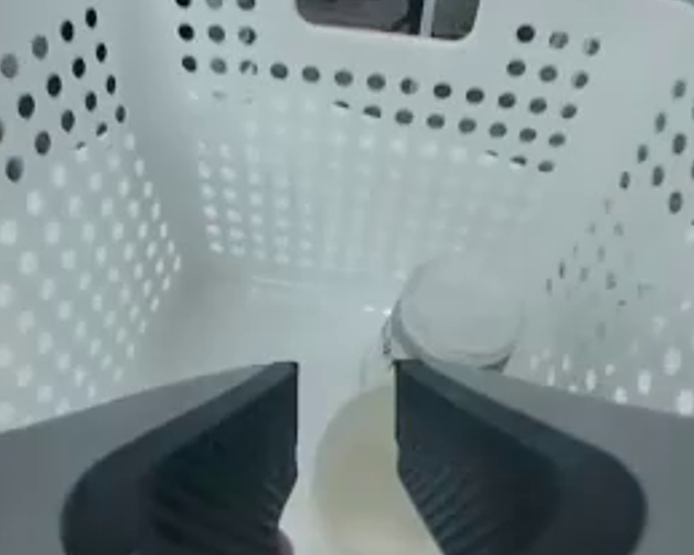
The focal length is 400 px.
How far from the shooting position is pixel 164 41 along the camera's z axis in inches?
6.02

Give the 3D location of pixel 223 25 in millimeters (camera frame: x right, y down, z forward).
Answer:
(-55, -109, 150)

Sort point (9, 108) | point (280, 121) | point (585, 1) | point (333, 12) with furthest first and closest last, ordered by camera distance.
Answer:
point (333, 12), point (280, 121), point (585, 1), point (9, 108)

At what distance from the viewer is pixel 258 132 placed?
0.638 feet

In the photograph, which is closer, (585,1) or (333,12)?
(585,1)

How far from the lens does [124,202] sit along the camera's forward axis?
18.5 centimetres

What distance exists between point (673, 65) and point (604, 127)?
0.147ft

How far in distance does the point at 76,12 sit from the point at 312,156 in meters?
0.129

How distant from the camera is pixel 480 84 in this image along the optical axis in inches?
6.40

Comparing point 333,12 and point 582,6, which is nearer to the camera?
point 582,6

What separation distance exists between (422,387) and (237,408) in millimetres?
42

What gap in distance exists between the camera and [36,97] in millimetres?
109

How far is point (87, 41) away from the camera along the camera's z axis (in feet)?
0.405

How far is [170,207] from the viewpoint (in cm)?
22.7

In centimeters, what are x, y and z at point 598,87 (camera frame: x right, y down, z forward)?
(11.8, -8.1, 15.5)

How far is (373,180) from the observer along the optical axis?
0.691ft

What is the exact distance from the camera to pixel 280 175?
8.45 inches

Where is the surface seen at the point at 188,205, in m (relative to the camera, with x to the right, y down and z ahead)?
(-0.097, -0.041, 0.234)

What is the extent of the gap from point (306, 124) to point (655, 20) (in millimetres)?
168

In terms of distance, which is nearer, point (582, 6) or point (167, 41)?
point (582, 6)

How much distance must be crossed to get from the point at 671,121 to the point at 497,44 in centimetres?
8.1

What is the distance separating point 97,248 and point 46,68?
3.47 inches

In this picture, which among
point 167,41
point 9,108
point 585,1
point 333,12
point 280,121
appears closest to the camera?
point 9,108
